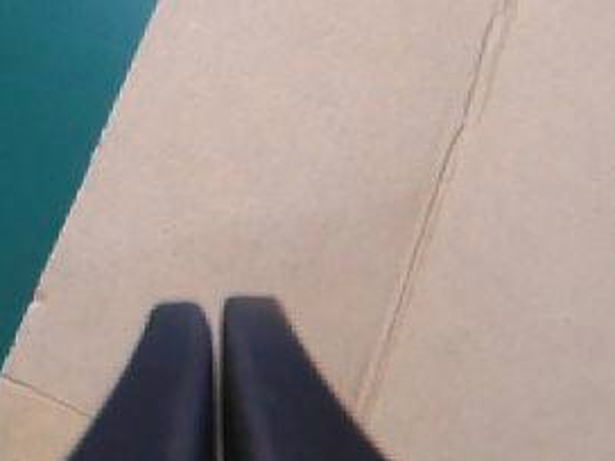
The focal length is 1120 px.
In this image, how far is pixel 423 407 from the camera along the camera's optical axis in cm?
30.3

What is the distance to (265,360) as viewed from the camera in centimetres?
10.3

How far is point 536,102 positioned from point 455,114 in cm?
2.2

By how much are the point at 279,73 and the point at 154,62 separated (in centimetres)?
4.7

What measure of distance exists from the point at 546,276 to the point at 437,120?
0.170ft

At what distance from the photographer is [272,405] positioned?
95 millimetres

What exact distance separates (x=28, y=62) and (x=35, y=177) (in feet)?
0.147

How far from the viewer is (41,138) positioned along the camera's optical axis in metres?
0.378

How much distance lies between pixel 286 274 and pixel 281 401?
0.705 feet

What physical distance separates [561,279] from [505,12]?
0.080 m

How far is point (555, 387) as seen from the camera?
301 mm

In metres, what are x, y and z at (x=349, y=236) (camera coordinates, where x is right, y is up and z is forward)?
(0.011, -0.001, 0.313)

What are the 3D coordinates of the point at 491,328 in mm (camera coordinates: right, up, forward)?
(48, -25, 307)

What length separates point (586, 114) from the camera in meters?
0.315

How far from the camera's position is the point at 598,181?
12.22 inches

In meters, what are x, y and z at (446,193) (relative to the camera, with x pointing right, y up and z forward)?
(0.038, 0.011, 0.314)

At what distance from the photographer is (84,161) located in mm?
370

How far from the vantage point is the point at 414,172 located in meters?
0.317
